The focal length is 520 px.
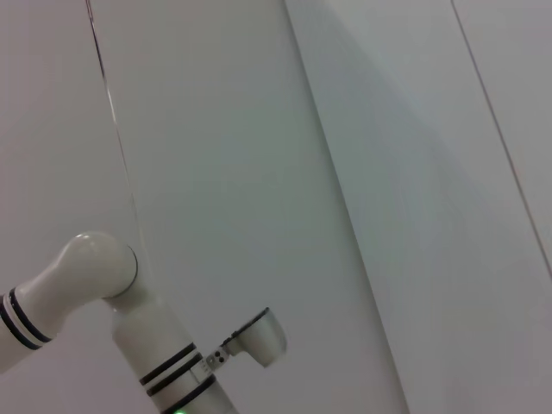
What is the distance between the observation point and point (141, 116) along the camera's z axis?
0.98 meters

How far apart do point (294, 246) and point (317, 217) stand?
7.7 centimetres

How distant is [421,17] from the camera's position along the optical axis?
0.74 metres

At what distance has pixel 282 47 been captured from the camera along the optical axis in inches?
43.29

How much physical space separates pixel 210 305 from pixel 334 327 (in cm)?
22.9

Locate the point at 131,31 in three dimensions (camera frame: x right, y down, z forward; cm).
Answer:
(-29.1, -34.2, 101.8)

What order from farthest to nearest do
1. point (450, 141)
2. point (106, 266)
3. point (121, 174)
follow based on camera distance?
point (121, 174)
point (450, 141)
point (106, 266)

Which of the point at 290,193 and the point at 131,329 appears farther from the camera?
the point at 290,193

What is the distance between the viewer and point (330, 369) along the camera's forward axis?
0.93 meters

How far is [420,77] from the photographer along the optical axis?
0.76 m

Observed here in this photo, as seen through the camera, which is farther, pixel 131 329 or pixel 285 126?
pixel 285 126

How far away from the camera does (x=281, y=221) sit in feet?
3.24

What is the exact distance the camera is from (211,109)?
102.0 centimetres

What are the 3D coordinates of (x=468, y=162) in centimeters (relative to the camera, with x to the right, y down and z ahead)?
(24.3, -6.0, 68.5)

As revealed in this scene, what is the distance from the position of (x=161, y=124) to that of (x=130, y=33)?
196 mm

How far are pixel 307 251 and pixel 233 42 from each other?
45.4 cm

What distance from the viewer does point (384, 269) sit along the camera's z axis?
91.2cm

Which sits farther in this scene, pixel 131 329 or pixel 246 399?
pixel 246 399

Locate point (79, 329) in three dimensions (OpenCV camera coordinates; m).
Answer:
(-0.321, 0.193, 0.837)

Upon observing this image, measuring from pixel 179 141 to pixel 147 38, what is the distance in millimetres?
220

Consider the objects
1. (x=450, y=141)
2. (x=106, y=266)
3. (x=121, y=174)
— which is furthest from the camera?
(x=121, y=174)

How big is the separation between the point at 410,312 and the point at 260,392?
286 mm

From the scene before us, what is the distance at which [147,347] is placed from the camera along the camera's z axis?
51.1cm
